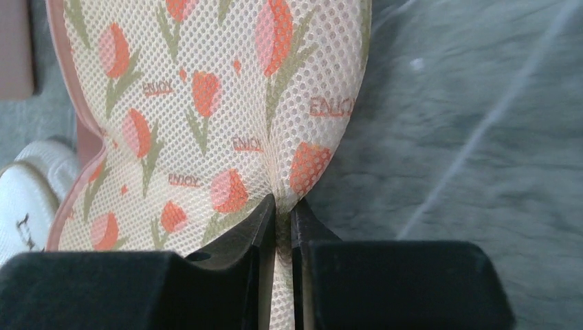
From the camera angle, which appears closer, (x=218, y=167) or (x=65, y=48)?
(x=218, y=167)

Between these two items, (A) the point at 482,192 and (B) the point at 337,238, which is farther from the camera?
(A) the point at 482,192

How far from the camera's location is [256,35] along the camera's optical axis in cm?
12.2

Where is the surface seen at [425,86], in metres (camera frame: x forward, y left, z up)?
(0.118, -0.051, 0.031)

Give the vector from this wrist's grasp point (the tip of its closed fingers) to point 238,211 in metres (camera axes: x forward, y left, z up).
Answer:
(0.005, 0.024, -0.006)

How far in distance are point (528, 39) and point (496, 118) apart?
2.7cm

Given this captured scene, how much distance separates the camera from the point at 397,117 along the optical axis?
12.5 cm

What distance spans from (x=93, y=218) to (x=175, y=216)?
0.075m

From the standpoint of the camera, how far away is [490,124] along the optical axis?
0.354 ft

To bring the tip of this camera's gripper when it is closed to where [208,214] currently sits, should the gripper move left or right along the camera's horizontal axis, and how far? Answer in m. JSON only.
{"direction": "left", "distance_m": 0.043}

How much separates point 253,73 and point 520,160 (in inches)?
4.22

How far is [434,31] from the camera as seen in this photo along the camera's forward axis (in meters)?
0.114

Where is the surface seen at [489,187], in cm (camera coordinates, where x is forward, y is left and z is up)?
(11.0, -7.2, -0.9)

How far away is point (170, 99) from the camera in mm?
162

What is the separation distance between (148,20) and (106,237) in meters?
0.142

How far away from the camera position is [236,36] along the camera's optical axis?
13.1cm

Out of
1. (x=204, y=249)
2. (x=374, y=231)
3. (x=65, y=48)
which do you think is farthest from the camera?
(x=65, y=48)

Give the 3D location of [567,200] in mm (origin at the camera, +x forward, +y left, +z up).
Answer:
(99, -91, -12)

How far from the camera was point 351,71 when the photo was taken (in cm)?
10.8

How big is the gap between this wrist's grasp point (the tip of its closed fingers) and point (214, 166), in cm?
4.3

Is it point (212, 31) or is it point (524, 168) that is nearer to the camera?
point (524, 168)

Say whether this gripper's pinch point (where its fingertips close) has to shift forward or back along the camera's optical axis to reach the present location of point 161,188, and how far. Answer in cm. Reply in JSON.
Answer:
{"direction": "forward", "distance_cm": 3.0}

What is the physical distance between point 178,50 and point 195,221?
92 mm

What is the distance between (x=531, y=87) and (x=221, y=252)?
0.371 ft

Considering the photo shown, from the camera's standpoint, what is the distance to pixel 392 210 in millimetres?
130

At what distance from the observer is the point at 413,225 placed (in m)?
0.126

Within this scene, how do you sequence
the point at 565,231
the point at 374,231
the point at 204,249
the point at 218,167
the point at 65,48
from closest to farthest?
the point at 204,249
the point at 565,231
the point at 374,231
the point at 218,167
the point at 65,48
